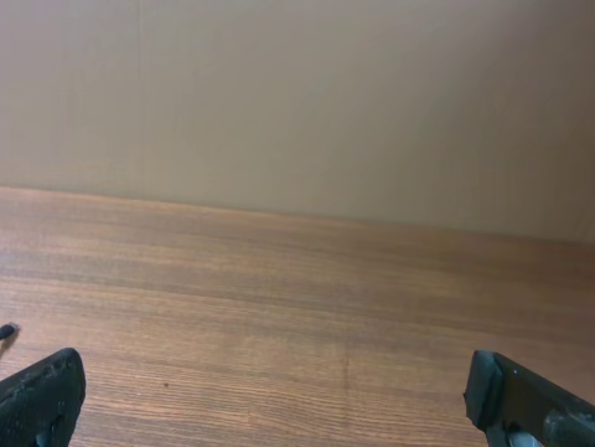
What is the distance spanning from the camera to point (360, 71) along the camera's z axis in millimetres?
554

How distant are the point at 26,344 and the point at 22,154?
38.8 cm

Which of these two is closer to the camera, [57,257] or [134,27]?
[57,257]

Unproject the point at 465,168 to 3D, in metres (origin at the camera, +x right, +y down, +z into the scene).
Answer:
(0.253, -0.083, 0.614)

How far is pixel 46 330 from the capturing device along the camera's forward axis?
351 millimetres

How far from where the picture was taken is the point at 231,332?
379 mm

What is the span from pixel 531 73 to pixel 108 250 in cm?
60.4

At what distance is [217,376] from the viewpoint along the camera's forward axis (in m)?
0.328

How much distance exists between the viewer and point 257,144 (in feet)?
1.955

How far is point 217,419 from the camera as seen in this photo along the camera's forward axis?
29.4 centimetres

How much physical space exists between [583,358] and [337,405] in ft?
0.867

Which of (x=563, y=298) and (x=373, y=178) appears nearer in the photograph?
(x=563, y=298)

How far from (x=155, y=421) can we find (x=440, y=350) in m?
0.262

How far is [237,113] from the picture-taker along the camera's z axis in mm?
577

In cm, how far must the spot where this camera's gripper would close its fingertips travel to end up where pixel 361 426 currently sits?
24.4

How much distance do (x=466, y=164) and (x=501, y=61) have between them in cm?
14.6

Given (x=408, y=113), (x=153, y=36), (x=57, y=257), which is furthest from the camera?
(x=408, y=113)

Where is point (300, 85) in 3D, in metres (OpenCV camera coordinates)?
(0.004, -0.193, 0.561)

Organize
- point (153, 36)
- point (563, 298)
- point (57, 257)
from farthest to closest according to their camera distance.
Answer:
1. point (153, 36)
2. point (563, 298)
3. point (57, 257)

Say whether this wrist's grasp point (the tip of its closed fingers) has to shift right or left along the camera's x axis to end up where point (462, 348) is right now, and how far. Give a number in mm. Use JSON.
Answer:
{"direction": "right", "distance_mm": 165}

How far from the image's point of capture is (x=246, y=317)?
0.401 metres

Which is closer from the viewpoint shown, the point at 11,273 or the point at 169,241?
the point at 11,273

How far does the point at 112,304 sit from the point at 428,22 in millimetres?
513

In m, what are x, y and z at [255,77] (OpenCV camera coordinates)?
(-0.058, -0.203, 0.556)

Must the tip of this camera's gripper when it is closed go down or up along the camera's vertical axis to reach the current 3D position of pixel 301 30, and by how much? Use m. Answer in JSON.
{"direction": "up", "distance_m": 0.290}

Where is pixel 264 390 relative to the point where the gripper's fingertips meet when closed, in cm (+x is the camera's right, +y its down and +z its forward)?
(-2.3, 9.9, 22.7)

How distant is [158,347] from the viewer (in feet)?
1.149
